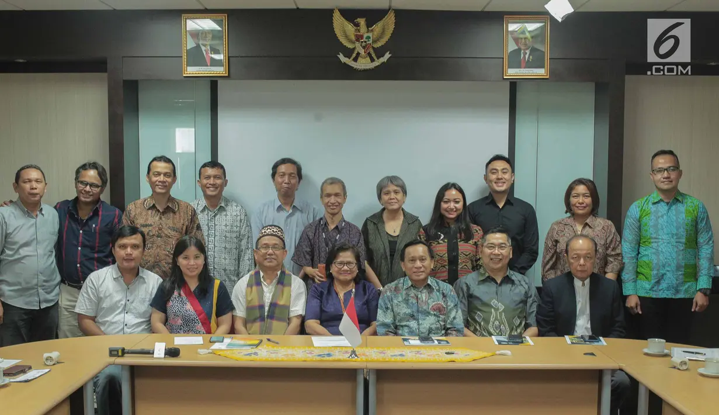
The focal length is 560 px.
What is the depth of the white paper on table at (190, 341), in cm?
280.7
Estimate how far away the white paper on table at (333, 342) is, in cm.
282.6
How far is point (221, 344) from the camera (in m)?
2.713
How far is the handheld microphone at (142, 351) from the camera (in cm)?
257.0
